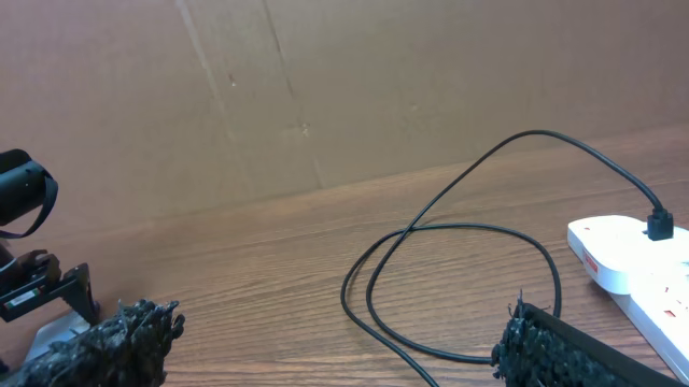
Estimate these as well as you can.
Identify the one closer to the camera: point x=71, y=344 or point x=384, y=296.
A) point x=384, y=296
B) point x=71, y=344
B
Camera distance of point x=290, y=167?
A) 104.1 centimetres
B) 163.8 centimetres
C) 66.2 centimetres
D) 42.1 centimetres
C
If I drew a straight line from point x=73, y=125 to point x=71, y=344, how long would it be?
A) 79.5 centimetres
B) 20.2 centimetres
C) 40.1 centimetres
A
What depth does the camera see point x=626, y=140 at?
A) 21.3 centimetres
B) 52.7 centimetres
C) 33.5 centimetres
B
